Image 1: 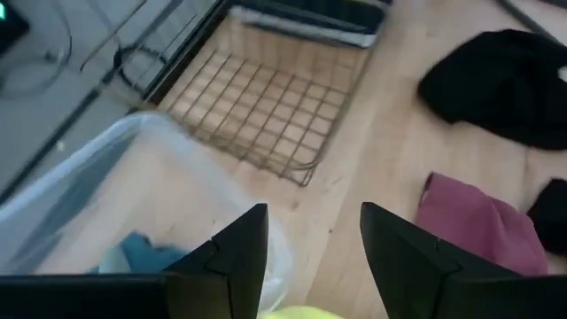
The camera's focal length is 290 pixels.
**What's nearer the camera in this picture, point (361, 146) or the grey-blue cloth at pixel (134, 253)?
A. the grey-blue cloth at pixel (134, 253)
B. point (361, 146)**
A. the grey-blue cloth at pixel (134, 253)

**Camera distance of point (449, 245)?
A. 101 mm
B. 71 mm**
B. 71 mm

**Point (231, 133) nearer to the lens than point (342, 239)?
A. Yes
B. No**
B. No

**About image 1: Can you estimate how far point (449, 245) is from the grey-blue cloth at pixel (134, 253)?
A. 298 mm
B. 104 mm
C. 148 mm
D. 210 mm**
A. 298 mm

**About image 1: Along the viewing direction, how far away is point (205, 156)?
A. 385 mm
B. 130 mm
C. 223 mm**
A. 385 mm

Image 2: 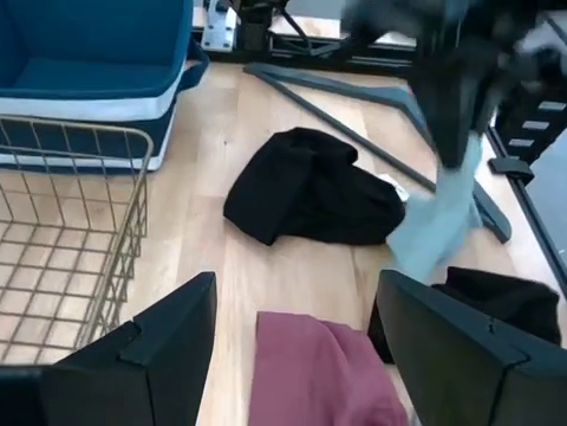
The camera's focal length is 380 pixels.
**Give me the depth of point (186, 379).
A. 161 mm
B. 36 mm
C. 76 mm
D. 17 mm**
C. 76 mm

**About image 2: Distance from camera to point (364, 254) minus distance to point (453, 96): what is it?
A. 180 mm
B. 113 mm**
A. 180 mm

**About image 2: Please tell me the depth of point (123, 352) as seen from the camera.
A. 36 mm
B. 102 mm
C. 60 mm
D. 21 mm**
C. 60 mm

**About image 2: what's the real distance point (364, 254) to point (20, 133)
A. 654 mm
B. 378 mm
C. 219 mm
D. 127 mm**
B. 378 mm

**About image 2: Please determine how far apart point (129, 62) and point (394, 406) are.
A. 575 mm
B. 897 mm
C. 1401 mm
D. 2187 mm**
A. 575 mm

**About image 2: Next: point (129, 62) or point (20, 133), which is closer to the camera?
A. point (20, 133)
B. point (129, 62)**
A. point (20, 133)

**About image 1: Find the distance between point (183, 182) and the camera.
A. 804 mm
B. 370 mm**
B. 370 mm

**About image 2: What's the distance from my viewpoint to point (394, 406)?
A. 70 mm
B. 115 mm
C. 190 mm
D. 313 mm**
D. 313 mm

